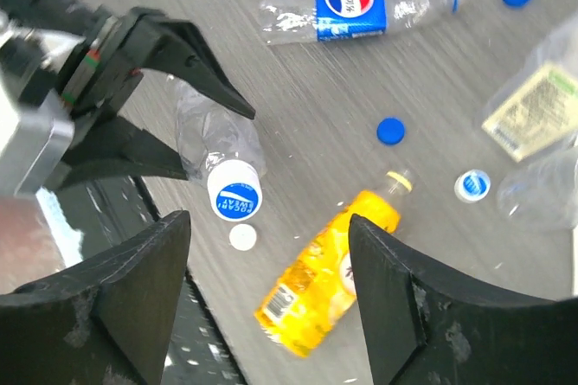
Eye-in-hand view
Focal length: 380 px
If two balls were rolled at equal speed straight from the camera, one to the white cap at pixel (233, 183) and one to the blue-and-white bottle cap at pixel (472, 186), which object would be hit first, the white cap at pixel (233, 183) or the blue-and-white bottle cap at pixel (472, 186)? -> the white cap
Stretching a string straight from the camera to each, which of the white cap at pixel (233, 183) or the blue-and-white bottle cap at pixel (472, 186) needs more string? -> the blue-and-white bottle cap
Rotate the picture so its left edge becomes the top. Is the blue-and-white bottle cap at pixel (472, 186) now above or below the white cap at pixel (233, 183)? -> below
To make the white cap at pixel (233, 183) bump the blue-and-white bottle cap at pixel (472, 186) by a sideways shove, should the shove go rightward or leftward, as the camera sees it? -> rightward
Facing the same way as the lens, would the plain blue cap at pixel (390, 129) be off to your left or right? -> right
If this photo were flipped top-to-bottom, on which side would the plain blue cap at pixel (390, 129) appear, right or left? -> right
